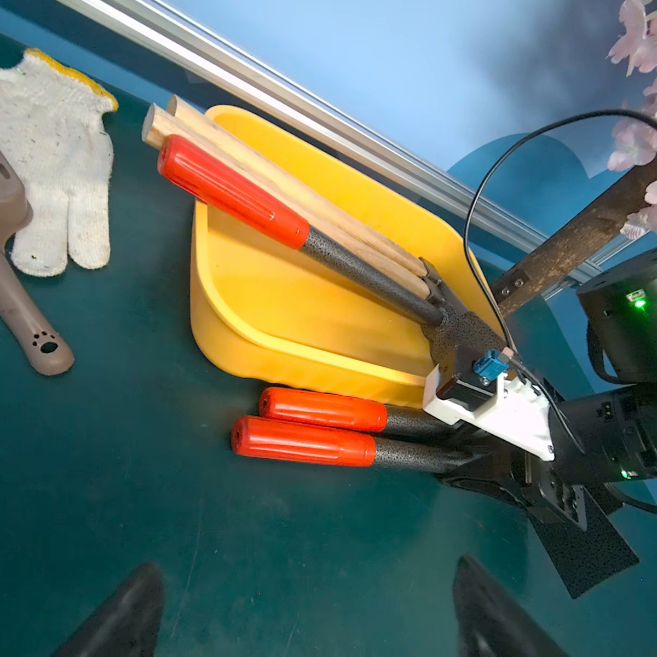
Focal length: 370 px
find the forward offset of the small hoe at (303, 441) from the fingertips along the gripper's pointing direction
About 5.6 in
Compute the lateral displacement of the storage box at (232, 352) from the center of the fingertips.
Left: 1.9 in
Is the flat dark blade at (585, 546) positioned to the left or right of the gripper in this frame?
Right
Tell me how much farther the gripper must advance to line up with the storage box at (232, 352).
About 6.1 in
Along the approach direction, how far must the gripper still advance to reach the flat dark blade at (585, 546)?
About 4.5 in
